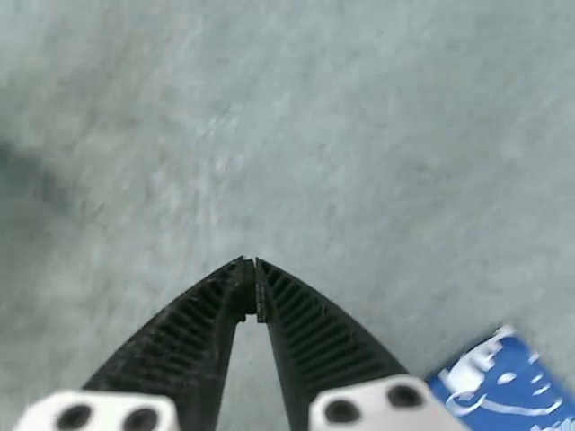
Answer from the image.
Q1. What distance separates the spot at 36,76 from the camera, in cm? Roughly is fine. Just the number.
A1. 25

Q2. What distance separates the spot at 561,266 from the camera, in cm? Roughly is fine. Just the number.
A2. 31

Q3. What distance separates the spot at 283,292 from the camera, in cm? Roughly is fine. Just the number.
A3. 12

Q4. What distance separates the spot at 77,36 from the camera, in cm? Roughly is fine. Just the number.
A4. 25

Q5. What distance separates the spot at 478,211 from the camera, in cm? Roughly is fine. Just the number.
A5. 30

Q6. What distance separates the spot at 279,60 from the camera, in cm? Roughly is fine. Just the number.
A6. 27

